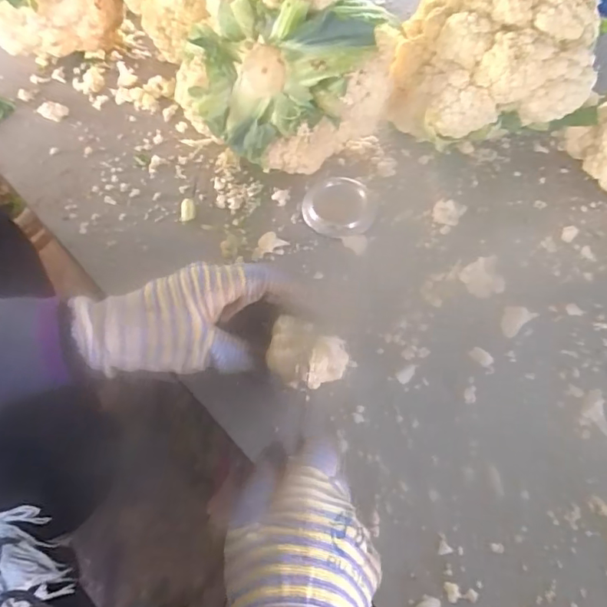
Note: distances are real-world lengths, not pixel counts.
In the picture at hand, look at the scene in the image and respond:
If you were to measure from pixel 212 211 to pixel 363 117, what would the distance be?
150 mm

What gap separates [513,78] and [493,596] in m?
0.335

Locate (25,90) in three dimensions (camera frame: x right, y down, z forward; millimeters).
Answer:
(-281, -217, 513)

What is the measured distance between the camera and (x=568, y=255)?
0.402 metres

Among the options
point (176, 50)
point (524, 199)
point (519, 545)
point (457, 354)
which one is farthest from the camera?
point (176, 50)

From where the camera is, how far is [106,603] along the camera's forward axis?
1.857 ft

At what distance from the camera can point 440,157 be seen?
0.457 metres

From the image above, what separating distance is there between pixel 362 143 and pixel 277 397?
0.819ft

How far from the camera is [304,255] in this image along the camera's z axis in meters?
0.416

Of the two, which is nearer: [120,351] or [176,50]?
[120,351]

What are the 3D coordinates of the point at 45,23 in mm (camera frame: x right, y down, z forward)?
(-237, -259, 461)

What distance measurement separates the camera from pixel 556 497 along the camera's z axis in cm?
32.1

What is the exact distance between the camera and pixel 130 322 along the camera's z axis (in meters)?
0.315

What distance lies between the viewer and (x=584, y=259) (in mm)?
400

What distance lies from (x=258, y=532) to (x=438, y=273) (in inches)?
9.31

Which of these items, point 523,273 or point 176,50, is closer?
point 523,273

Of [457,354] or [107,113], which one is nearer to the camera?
[457,354]

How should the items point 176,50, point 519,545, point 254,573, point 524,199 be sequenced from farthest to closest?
1. point 176,50
2. point 524,199
3. point 519,545
4. point 254,573

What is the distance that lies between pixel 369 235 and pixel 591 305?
0.589ft

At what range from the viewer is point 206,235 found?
1.406 feet

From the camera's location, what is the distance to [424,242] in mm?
415

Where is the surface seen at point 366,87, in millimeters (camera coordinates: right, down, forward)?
(47, -163, 370)

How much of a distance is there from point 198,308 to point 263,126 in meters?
0.168
